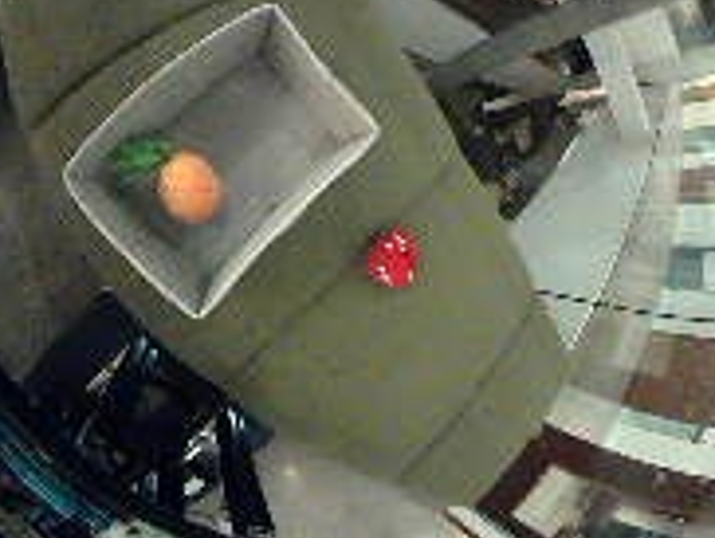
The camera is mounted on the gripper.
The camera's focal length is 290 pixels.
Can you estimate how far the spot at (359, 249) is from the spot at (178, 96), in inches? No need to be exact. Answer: around 16 in
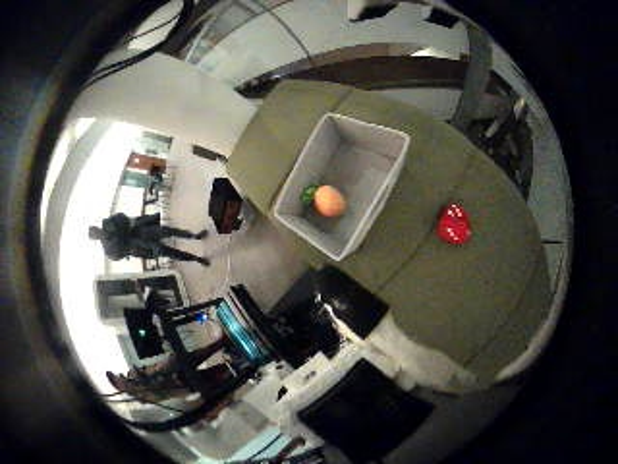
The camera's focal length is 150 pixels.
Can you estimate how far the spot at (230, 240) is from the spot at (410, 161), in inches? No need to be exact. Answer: around 69 in
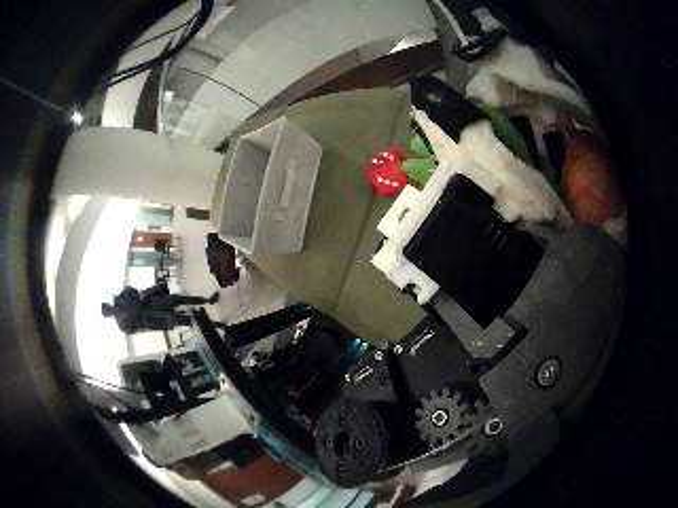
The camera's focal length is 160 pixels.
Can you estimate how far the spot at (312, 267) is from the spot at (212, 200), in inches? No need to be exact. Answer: around 39 in
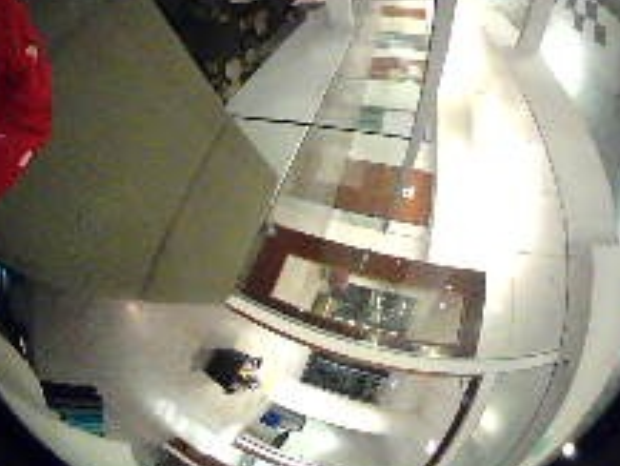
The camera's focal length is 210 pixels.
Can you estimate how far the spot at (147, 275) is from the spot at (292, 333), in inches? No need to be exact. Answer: around 56 in
